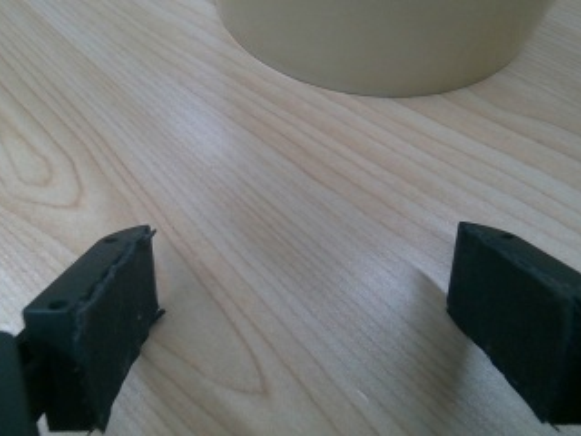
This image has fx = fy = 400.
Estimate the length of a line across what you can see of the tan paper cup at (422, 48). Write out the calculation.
True size ≈ 9.8 cm
Edges: (246, 48), (520, 48)
Apparent size = 520 - 246 = 274 px
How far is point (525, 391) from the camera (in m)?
0.067
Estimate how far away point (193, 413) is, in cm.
9.0
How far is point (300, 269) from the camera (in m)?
0.107
